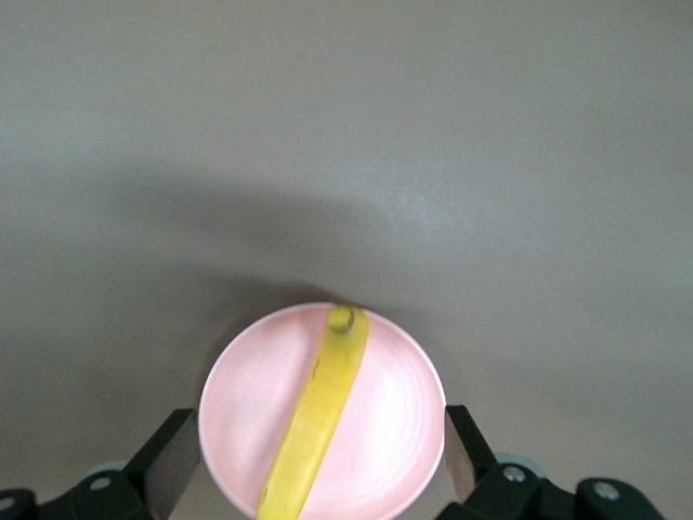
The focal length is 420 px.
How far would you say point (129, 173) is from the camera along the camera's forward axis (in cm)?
32.4

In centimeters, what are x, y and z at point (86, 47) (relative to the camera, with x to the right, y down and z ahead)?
(-19.8, -16.1, 31.1)

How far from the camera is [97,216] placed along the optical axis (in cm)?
32.7

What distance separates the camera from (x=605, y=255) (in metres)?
0.337

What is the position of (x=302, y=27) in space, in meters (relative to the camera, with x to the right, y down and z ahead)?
(-0.035, -0.176, 0.313)

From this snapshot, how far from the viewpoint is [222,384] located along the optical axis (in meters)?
0.331

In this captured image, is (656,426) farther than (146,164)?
Yes

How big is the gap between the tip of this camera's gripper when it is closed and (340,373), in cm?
13.8

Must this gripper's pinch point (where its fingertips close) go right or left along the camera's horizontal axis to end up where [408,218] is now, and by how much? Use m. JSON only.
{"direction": "right", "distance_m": 0.058}

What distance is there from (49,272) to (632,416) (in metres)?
0.498

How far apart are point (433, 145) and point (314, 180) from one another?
0.316ft

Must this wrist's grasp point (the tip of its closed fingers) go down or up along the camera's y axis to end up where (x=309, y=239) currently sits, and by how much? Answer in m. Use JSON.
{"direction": "up", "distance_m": 0.077}

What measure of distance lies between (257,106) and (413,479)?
1.046 feet

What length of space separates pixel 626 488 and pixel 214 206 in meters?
0.303

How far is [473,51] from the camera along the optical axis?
12.46 inches

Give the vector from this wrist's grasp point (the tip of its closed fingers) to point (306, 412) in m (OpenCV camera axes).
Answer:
(-0.019, 0.048, 0.135)

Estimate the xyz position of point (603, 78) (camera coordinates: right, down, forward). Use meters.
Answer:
(0.197, -0.142, 0.320)

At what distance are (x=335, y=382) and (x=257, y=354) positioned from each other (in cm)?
7.2

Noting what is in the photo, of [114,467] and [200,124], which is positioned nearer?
[200,124]

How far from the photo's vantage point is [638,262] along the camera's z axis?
338 mm

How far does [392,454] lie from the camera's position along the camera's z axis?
34.3 centimetres

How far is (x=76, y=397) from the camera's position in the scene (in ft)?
1.130

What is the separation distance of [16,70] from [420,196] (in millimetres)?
320

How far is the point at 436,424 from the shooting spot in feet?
1.088
